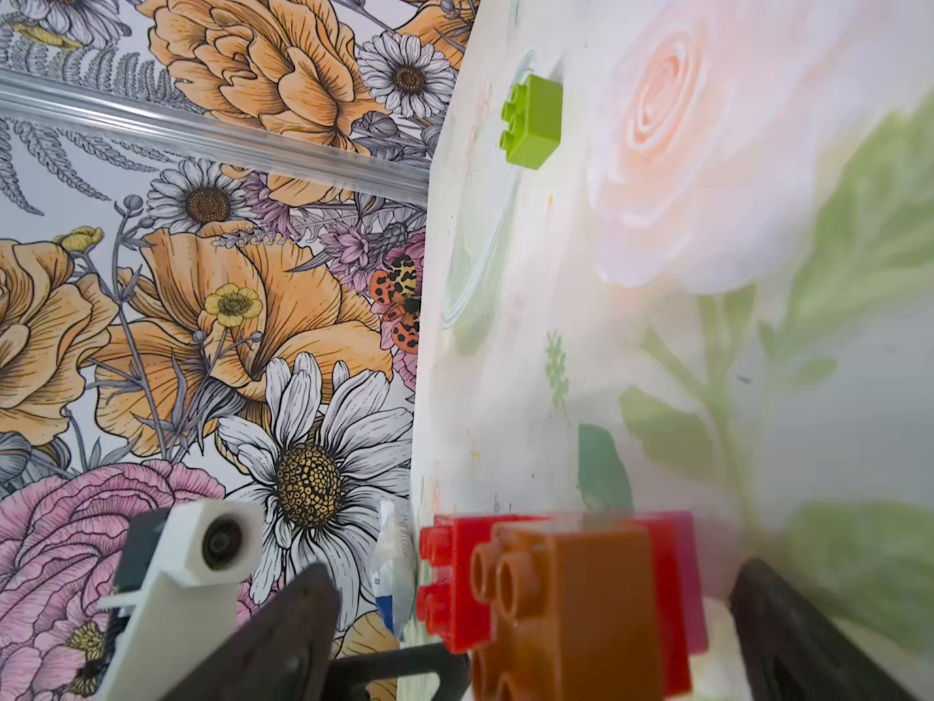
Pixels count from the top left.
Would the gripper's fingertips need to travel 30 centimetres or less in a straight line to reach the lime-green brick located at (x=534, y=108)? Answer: yes
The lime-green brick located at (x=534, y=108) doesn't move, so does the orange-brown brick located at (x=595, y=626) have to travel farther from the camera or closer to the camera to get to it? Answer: farther
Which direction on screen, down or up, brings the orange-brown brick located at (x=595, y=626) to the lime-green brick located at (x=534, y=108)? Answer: up
